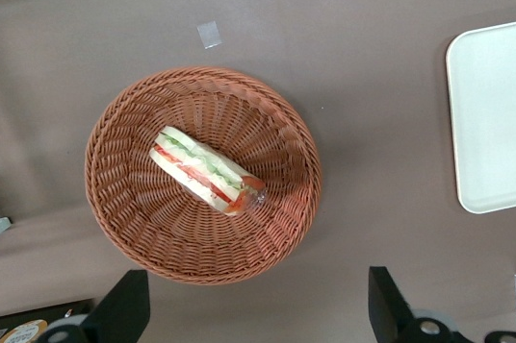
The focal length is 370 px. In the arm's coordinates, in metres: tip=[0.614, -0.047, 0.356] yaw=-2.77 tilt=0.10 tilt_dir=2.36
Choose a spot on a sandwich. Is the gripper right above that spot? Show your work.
Sandwich: at (207, 172)
Going straight down, the gripper lands at: (262, 112)
Gap right in the picture ≈ -0.063 m
Gap up in the picture ≈ -0.052 m
Picture right, in the arm's axes = (cos(yaw), sin(yaw)) = (cos(-2.77), sin(-2.77)) = (-0.932, -0.363)
Picture up, in the arm's axes = (-sin(yaw), cos(yaw)) = (0.363, -0.932)
Move = gap right × picture right + gap up × picture up = -0.063 × (-0.932, -0.363) + (-0.052) × (0.363, -0.932) = (0.040, 0.071) m
New position = tip + move = (0.614, -0.047) + (0.040, 0.071) = (0.654, 0.024) m
Length of the move = √(0.040² + 0.071²) = 0.081 m
Lined up (within 0.02 m)? 0.081 ≥ 0.02, so no
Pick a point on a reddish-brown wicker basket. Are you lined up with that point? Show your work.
Reddish-brown wicker basket: at (138, 227)
Going straight down, the gripper lands at: (262, 112)
Gap right in the picture ≈ -0.176 m
Gap up in the picture ≈ -0.154 m
Picture right, in the arm's axes = (cos(yaw), sin(yaw)) = (cos(-2.77), sin(-2.77)) = (-0.932, -0.363)
Picture up, in the arm's axes = (-sin(yaw), cos(yaw)) = (0.363, -0.932)
Move = gap right × picture right + gap up × picture up = -0.176 × (-0.932, -0.363) + (-0.154) × (0.363, -0.932) = (0.108, 0.207) m
New position = tip + move = (0.614, -0.047) + (0.108, 0.207) = (0.722, 0.160) m
Length of the move = √(0.108² + 0.207²) = 0.233 m
Lined up (within 0.02 m)? 0.233 ≥ 0.02, so no
